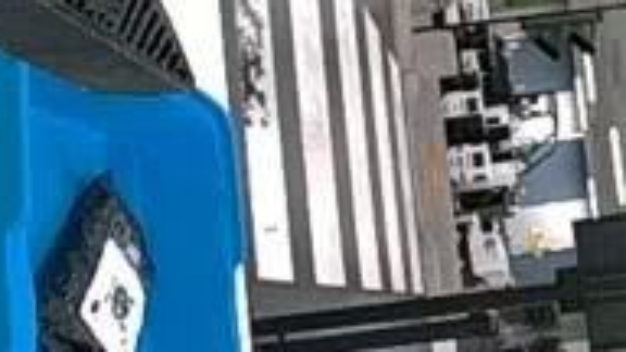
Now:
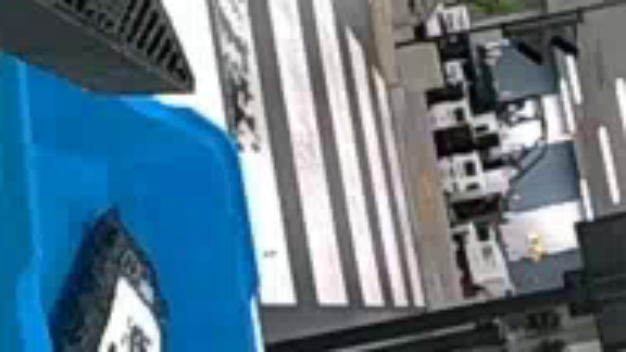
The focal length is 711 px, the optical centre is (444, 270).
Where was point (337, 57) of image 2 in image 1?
[353, 38]
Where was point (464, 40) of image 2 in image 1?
[482, 30]
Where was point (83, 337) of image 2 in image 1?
[67, 292]
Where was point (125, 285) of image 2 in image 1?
[113, 246]
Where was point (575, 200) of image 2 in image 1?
[582, 198]
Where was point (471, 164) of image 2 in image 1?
[479, 155]
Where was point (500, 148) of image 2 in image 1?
[510, 141]
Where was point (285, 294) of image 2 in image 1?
[282, 271]
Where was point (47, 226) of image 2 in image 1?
[42, 184]
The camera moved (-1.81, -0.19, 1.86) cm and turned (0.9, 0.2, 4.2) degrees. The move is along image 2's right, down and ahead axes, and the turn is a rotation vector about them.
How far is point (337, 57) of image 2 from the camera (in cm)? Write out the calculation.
Same point in image 1: (353, 38)
Lens distortion: small
Corrected for the turn = (353, 38) rotated by (-0.9, -0.2, -4.2) degrees = (335, 58)
Disparity in x = 335 − 337 = -2 px, too small to triangulate
Estimated depth ≈ 490.2 cm
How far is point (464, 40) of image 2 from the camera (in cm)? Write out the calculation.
Same point in image 1: (482, 30)
Lens distortion: small
Corrected for the turn = (482, 30) rotated by (-0.9, -0.2, -4.2) degrees = (462, 40)
Disparity in x = 462 − 464 = -2 px, too small to triangulate
Estimated depth ≈ 786.6 cm
